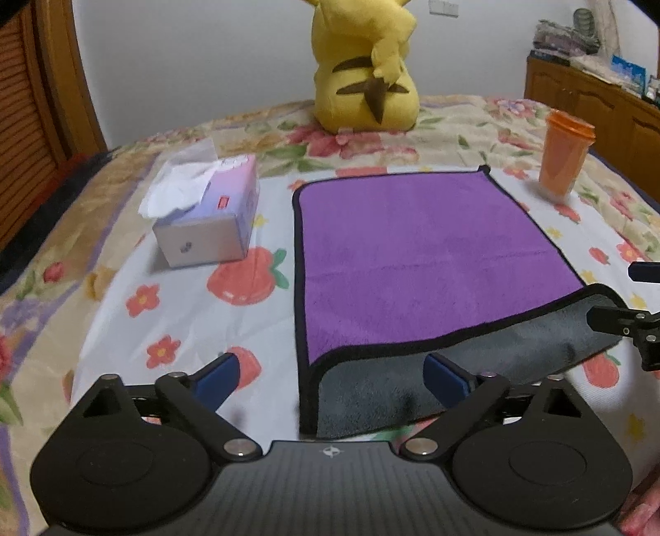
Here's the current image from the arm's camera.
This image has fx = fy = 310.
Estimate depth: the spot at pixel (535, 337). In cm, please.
20.4 centimeters
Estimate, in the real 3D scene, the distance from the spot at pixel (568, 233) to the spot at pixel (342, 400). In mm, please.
369 millimeters
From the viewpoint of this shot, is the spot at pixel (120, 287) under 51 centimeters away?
yep
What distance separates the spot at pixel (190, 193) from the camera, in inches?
11.2 inches
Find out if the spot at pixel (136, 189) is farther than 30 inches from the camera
nope
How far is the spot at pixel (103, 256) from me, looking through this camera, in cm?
35.2 centimeters
